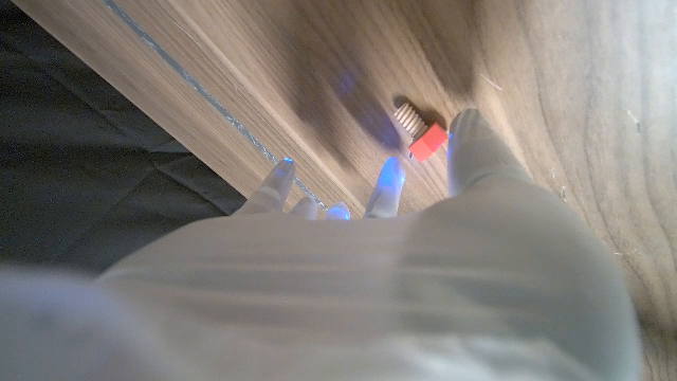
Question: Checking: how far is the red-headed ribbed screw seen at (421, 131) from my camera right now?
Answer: 15.4cm

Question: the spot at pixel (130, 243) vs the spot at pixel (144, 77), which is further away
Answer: the spot at pixel (130, 243)

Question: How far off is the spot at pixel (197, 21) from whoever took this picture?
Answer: 19.6cm

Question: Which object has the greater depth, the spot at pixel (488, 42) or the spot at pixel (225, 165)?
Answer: the spot at pixel (225, 165)

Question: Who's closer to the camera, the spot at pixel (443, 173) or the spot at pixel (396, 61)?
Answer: the spot at pixel (396, 61)

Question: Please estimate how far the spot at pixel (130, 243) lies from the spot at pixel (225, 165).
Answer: 21.2cm

